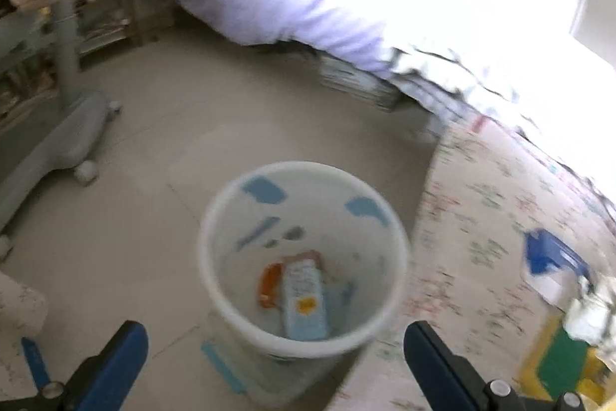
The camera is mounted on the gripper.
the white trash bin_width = 0.180 m.
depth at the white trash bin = 0.358 m.
